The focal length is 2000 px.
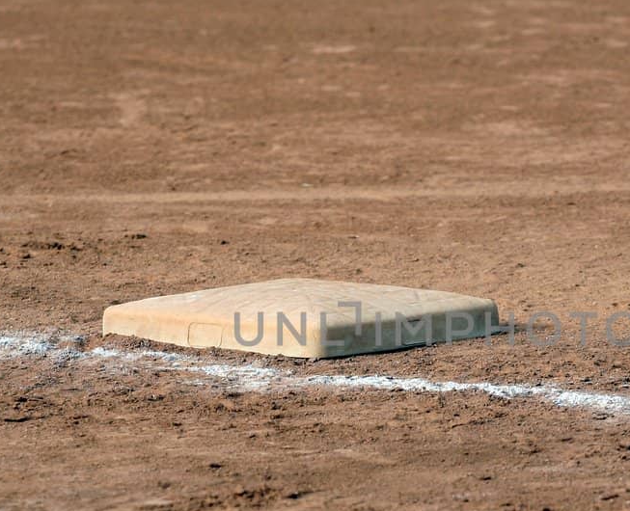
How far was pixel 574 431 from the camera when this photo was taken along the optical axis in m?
4.78

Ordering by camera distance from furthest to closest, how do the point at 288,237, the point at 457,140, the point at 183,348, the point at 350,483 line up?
the point at 457,140 > the point at 288,237 > the point at 183,348 > the point at 350,483

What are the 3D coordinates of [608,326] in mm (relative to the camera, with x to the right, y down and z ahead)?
(830, 200, 5636)

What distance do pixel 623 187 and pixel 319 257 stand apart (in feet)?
4.47

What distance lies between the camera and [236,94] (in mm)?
8650

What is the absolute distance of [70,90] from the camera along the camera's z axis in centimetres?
879

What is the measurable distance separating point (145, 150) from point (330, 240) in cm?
142

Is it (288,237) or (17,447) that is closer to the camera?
(17,447)

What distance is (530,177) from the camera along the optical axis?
290 inches

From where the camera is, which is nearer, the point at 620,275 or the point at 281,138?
the point at 620,275

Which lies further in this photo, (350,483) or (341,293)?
(341,293)

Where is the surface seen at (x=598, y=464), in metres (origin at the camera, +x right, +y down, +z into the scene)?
(0.65, 0.48, 4.55)

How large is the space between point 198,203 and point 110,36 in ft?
9.34

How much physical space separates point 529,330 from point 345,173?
2.00m

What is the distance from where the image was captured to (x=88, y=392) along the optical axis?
5160 millimetres

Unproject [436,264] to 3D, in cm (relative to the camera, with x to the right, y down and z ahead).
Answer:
(39, 3, 635)

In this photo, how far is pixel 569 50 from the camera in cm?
935

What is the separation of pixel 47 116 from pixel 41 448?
12.4 ft

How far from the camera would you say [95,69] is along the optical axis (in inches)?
359

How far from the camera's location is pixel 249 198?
283 inches

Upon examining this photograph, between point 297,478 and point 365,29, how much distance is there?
556cm

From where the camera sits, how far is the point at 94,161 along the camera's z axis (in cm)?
772

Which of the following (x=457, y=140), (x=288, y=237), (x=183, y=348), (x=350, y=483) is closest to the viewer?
(x=350, y=483)
